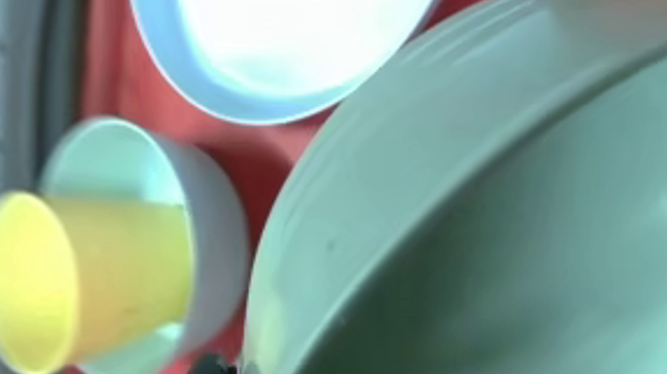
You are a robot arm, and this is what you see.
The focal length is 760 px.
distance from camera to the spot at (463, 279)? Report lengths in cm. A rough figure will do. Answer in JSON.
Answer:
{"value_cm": 13}
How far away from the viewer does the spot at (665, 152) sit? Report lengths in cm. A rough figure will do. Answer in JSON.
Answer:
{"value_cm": 13}
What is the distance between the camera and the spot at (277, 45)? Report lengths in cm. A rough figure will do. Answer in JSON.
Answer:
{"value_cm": 32}
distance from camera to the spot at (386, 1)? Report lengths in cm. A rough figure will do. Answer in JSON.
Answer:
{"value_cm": 29}
